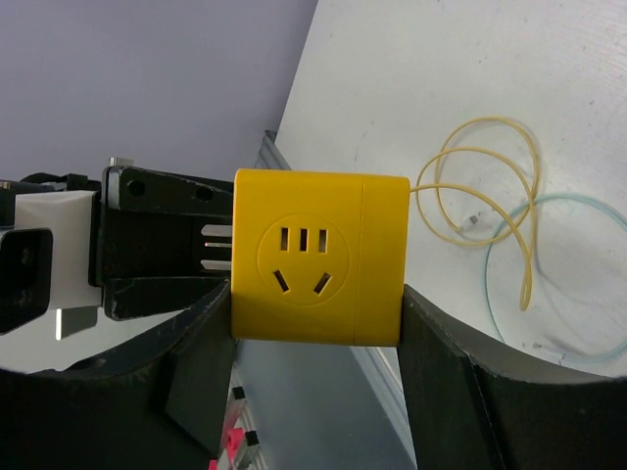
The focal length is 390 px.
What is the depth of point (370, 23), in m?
0.51
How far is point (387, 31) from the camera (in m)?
0.48
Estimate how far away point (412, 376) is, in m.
0.10
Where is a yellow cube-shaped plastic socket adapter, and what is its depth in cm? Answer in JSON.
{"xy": [319, 257], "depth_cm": 12.2}
